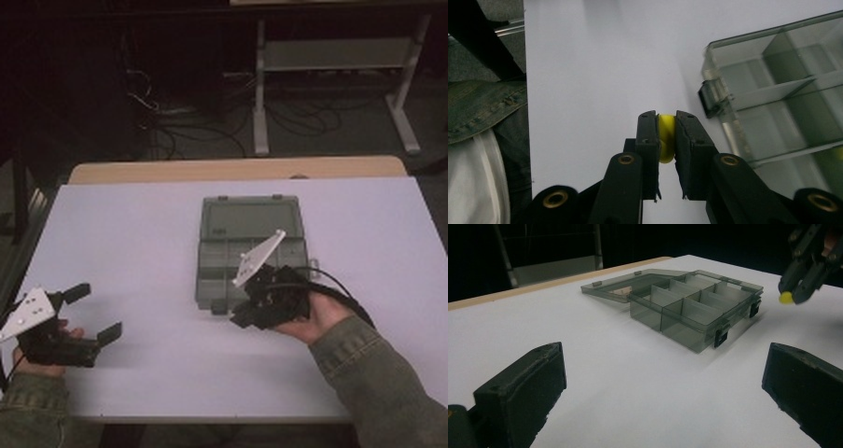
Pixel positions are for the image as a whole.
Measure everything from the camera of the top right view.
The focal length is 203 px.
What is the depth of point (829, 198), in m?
0.052
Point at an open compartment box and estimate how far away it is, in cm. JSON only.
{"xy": [774, 89], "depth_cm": 15.0}
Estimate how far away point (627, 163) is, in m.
0.065
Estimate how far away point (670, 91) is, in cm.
19.8
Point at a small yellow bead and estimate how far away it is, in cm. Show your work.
Pixel: (666, 138)
Edge pixels: (666, 114), (666, 162)
Apparent size = 162 - 114 = 48 px
True size ≈ 2.2 cm
Distance = focal length * true size / apparent size = 203 * 2.2 / 48 = 9.3 cm
